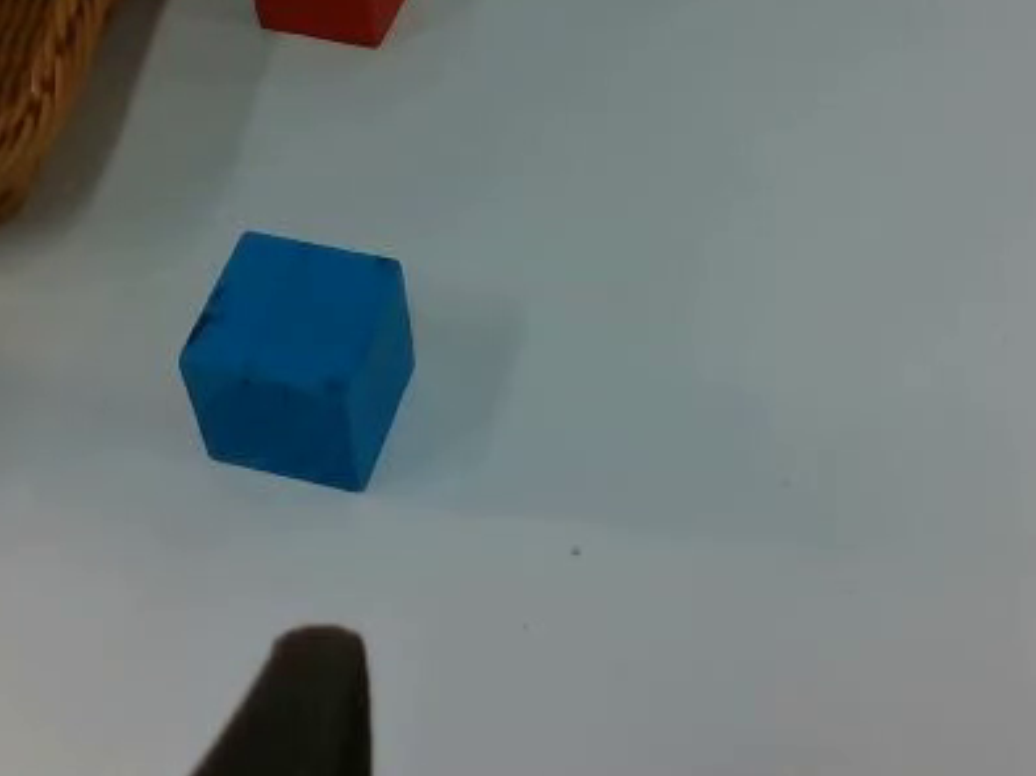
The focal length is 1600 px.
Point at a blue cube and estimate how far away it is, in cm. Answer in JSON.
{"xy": [301, 353], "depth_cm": 42.9}
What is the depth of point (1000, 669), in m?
0.409
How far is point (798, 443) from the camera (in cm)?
45.8
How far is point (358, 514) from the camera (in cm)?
45.5
